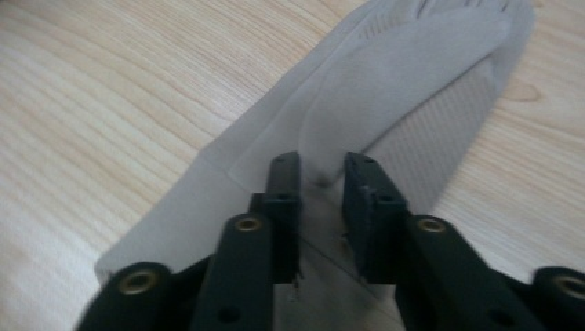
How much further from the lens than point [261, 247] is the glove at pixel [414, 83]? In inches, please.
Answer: about 2.7 inches
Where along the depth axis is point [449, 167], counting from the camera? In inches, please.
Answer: about 4.4 inches
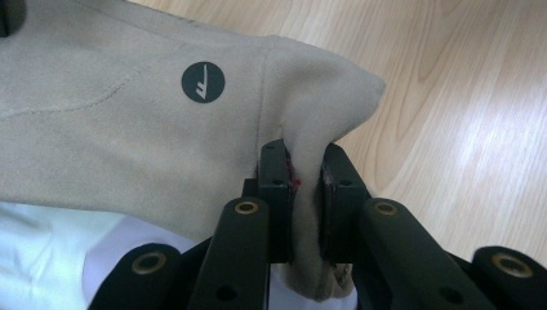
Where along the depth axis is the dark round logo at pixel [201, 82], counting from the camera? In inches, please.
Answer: about 5.0 inches
